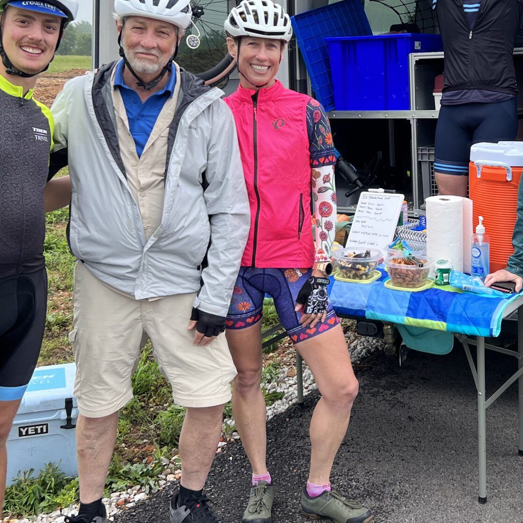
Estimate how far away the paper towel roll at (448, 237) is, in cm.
332.4
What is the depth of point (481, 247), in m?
3.289
